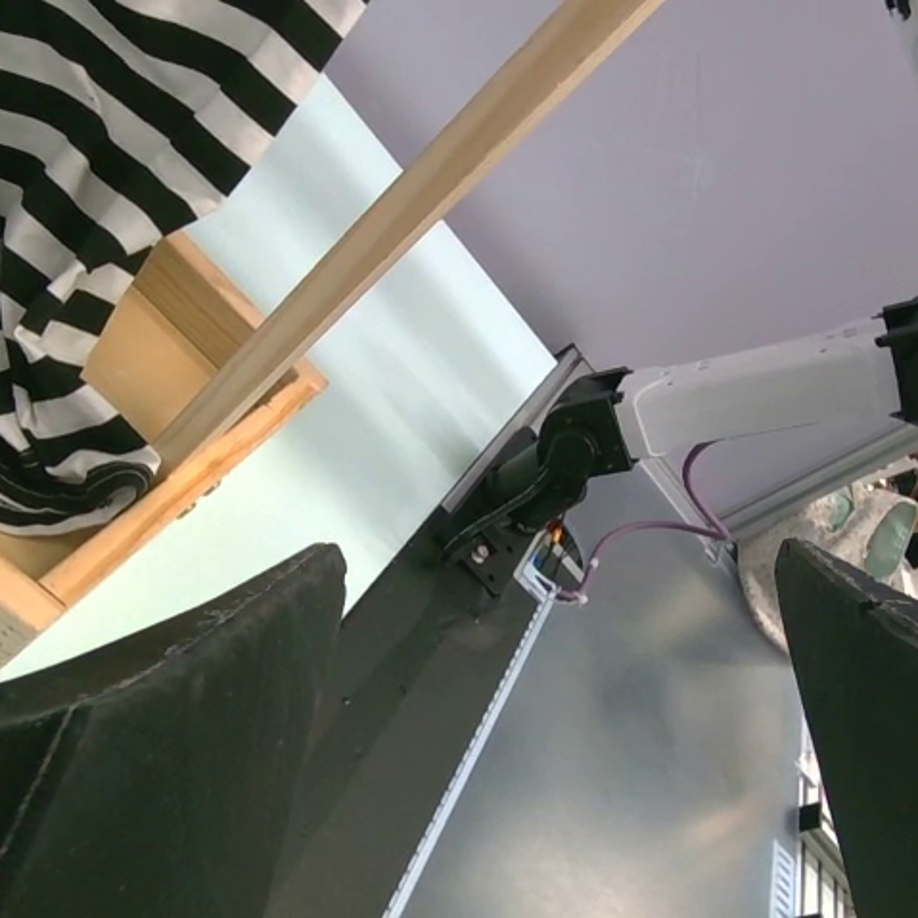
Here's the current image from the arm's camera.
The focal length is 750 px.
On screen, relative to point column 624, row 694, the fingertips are higher.
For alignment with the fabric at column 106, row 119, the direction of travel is left.
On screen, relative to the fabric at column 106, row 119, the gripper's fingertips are lower.
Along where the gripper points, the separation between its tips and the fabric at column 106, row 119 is 27.4 centimetres.
